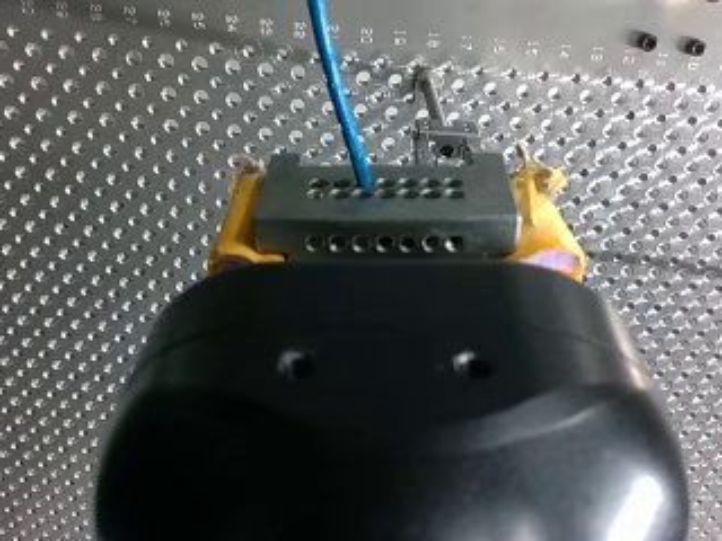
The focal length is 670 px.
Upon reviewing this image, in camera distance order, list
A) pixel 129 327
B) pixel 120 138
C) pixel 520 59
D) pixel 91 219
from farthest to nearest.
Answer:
pixel 129 327 > pixel 91 219 > pixel 120 138 > pixel 520 59

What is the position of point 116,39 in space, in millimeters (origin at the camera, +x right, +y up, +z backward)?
(-148, 140, -412)

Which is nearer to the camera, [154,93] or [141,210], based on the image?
[154,93]

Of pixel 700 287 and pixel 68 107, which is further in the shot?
pixel 700 287

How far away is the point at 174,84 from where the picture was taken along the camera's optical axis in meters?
0.424

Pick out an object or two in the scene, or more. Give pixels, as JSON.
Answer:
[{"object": "grey rectangular connector block", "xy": [382, 208]}]

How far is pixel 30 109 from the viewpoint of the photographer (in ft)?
1.418

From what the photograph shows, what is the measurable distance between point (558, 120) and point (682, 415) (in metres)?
0.286

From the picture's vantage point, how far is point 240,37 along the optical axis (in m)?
0.409

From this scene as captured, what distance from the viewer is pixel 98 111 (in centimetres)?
43.3

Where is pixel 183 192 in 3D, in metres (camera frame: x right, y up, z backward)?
(-0.120, 0.053, -0.461)

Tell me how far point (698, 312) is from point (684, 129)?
148mm

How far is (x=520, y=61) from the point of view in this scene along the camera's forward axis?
0.417 meters

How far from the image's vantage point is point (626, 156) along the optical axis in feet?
1.466

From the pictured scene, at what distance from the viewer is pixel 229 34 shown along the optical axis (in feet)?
1.341

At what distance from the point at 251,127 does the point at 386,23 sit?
10.7 cm

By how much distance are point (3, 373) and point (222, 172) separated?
256 millimetres

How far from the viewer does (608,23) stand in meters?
0.405
